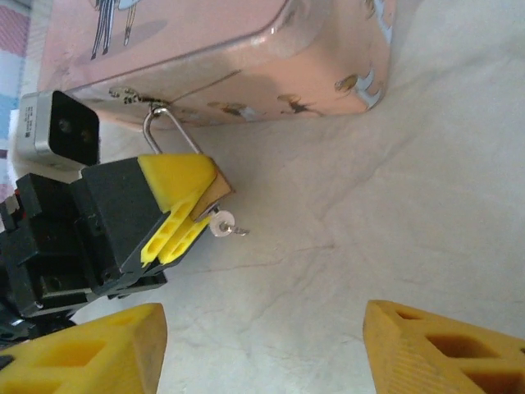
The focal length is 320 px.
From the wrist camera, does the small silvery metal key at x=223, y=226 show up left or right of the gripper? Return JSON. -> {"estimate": "left"}
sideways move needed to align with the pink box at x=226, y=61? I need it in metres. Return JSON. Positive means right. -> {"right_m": -0.014}
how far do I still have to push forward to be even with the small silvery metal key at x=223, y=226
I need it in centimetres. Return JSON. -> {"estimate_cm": 10.1}
